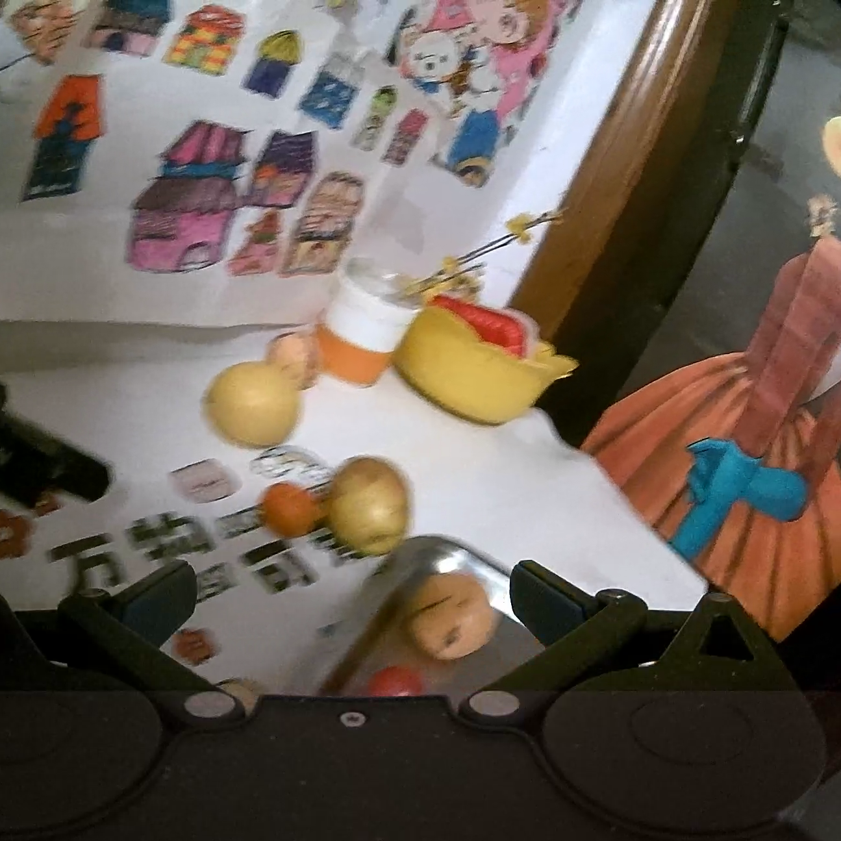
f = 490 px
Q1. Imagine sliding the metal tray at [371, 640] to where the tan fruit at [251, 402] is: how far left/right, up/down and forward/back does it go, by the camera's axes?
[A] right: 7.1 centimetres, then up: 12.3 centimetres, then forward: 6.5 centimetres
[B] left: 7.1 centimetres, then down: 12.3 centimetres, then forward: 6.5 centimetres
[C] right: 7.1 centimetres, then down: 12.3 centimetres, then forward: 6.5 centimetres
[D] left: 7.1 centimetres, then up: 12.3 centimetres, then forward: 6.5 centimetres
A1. D

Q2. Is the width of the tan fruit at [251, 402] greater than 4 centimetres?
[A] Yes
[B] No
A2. A

